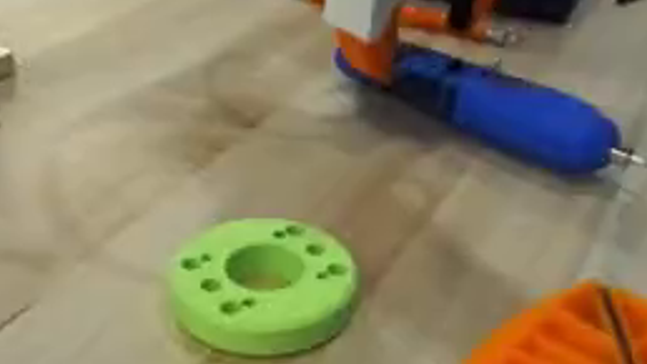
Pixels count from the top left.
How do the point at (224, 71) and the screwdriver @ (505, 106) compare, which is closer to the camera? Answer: It's the screwdriver @ (505, 106).
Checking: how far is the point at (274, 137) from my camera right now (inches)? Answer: About 23.4 in from the camera.
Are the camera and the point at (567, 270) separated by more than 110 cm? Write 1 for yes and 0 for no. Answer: 0
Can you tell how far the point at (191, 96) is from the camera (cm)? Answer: The camera is 63.9 cm from the point at (191, 96).
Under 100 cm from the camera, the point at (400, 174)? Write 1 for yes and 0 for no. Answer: 1
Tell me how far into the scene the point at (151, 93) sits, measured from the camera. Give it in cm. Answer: Depth: 64.0 cm.
